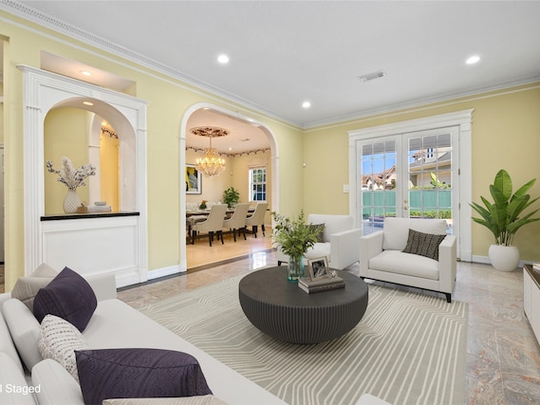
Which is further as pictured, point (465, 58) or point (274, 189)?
point (274, 189)

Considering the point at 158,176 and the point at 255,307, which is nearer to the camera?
the point at 255,307

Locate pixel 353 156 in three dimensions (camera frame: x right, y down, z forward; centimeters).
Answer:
(183, -103, 601)

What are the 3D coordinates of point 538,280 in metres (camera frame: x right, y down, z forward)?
(2.13, 0.62, 2.22)

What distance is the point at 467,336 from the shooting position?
2.28 metres

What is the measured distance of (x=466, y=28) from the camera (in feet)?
9.93

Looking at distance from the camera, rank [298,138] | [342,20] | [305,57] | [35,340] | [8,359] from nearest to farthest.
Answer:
[8,359] → [35,340] → [342,20] → [305,57] → [298,138]

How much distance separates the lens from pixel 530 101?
4327mm

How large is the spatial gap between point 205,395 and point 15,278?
304 cm

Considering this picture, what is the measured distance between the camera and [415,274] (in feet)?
10.1

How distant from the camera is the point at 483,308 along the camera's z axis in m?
2.82

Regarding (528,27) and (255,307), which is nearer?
(255,307)

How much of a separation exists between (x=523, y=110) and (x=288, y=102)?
3754mm

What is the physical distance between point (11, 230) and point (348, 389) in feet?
10.7

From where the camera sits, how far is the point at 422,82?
438 centimetres

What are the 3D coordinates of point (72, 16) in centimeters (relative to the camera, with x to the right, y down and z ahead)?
(-205, -193, 269)

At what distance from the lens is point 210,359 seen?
1220mm

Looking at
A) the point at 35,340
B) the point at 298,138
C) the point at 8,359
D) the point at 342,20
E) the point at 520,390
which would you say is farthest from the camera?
the point at 298,138

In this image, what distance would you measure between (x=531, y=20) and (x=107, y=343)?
469 centimetres

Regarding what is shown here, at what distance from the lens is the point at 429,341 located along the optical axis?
219 centimetres

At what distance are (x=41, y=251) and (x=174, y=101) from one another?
101 inches

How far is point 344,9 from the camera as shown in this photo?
8.70 ft

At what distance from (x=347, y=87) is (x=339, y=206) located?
2626 mm
